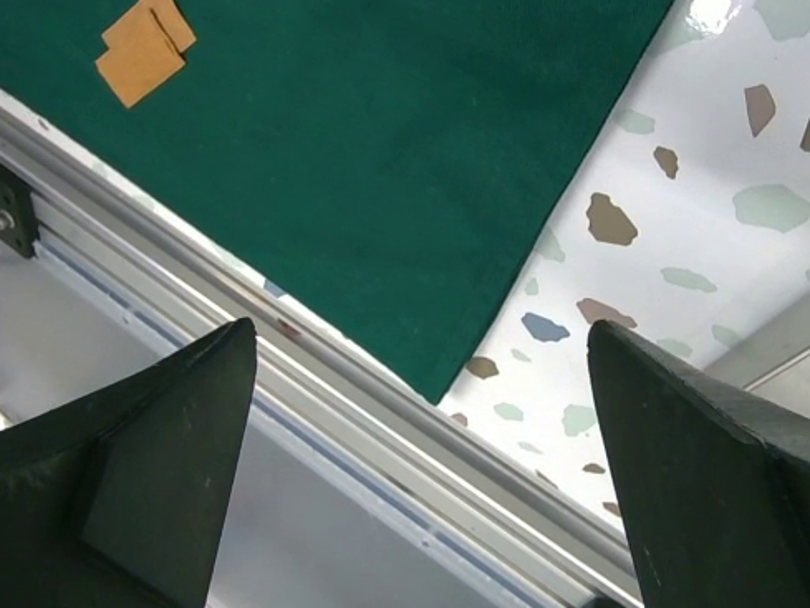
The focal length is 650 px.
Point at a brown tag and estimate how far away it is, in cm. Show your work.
Position in the image: (136, 63)
Opposite edges: (115, 28), (157, 85)
Span in pixels = sqrt((157 - 115)**2 + (85 - 28)**2) = 71 px
True span ~ 2.9 cm
Distance = focal length * true span / span in pixels = 650 * 2.9 / 71 = 26.5 cm
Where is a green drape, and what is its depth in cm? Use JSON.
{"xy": [423, 22], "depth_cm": 19.9}
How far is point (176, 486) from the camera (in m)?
0.101
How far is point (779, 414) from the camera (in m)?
0.090
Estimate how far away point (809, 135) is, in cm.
16.3
